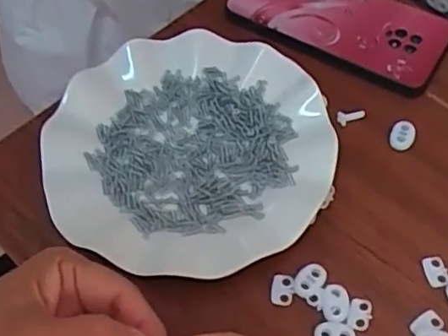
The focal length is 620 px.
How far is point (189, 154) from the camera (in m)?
0.396
